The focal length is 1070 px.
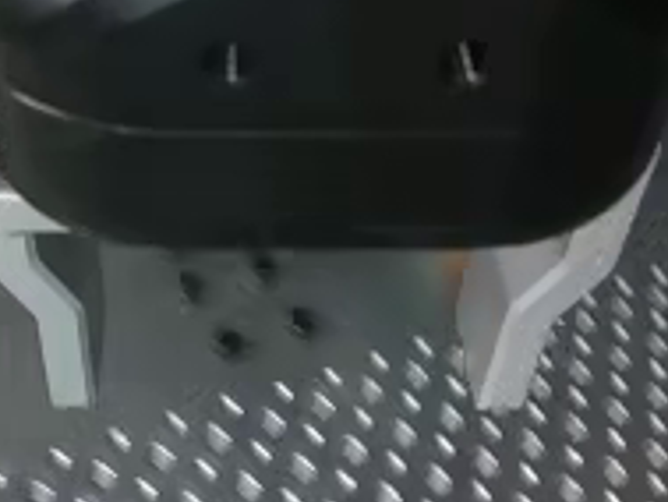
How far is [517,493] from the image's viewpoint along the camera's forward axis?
350mm

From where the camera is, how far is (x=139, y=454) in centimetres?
32.3

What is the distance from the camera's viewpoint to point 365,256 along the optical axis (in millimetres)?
419

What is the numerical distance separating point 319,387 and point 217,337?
39 mm

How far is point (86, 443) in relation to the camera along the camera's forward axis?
1.052 feet

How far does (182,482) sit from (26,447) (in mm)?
48

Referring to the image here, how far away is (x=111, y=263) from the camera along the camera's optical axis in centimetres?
38.2

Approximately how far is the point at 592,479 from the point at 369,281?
10.7cm

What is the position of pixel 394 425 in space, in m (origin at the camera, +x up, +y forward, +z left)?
(-0.058, 0.358, -0.020)

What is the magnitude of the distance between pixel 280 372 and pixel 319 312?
3.5cm

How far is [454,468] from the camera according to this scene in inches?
13.83

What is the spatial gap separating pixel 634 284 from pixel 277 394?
16.8cm

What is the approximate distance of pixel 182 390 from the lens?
346 mm

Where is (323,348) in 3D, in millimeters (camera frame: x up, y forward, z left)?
(-34, 377, 4)

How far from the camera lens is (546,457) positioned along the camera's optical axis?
36.5 centimetres

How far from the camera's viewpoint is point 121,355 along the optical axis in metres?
0.350

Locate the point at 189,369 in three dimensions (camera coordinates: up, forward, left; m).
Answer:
(-0.039, 0.354, 0.048)
